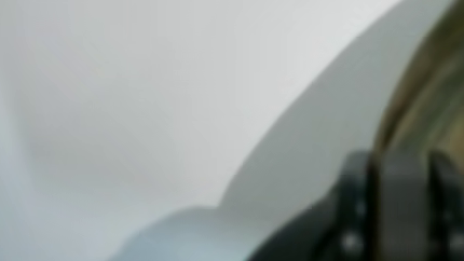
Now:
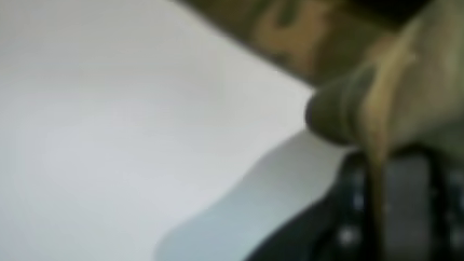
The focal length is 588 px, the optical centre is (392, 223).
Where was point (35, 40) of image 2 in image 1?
out of view
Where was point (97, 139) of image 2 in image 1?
[6, 73]
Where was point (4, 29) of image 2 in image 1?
out of view
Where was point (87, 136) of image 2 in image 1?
out of view
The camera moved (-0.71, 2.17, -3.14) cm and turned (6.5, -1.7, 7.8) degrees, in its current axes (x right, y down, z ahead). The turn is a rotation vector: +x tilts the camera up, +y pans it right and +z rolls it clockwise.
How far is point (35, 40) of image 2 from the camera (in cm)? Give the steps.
Same point in image 1: out of view, so can't triangulate
Depth by eye ≈ 21.2 cm
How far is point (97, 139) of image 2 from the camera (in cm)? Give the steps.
Same point in image 1: (6, 73)
Lens distortion: small
Corrected for the turn = (6, 73) rotated by (-6.5, 1.7, -7.8) degrees = (25, 194)
Shift in x = 25 - 97 = -72 px
Pixels from centre = 25 - 392 = -367 px
Depth = (focal length * move right - pixels from centre * move ahead) / shift = (588 * (-0.71) - (-367) * (-3.14)) / (-72) = (-417.48 - 1152.38) / (-72) = -1569.86 / (-72) = 21.8 cm
